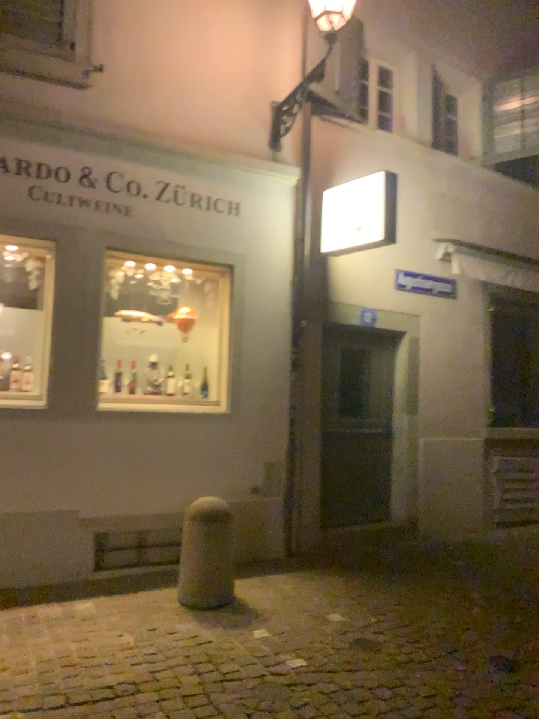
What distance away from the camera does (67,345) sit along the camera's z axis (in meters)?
4.55

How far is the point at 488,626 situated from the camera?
3908mm

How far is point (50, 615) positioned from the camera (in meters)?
3.74

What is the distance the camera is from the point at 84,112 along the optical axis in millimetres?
4527

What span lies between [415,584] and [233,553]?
1.44 m

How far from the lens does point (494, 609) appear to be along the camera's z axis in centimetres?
418

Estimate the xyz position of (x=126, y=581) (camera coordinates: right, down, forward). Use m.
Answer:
(-1.05, 1.69, 4.45)

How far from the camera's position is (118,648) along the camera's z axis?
11.0 ft

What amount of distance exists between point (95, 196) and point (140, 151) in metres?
0.55

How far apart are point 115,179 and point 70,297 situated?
3.27 feet

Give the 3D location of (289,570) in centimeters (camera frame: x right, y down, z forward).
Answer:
(17, 176, 488)

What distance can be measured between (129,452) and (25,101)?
2681mm

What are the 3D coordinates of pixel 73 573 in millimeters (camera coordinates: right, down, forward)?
(-1436, 1626, 4434)

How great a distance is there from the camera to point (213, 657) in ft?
10.8

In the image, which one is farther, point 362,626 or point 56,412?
point 56,412

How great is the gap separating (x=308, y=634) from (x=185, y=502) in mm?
1584

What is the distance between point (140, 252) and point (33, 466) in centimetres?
181

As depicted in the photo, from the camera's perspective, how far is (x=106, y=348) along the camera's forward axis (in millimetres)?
4805

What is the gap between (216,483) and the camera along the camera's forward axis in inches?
195
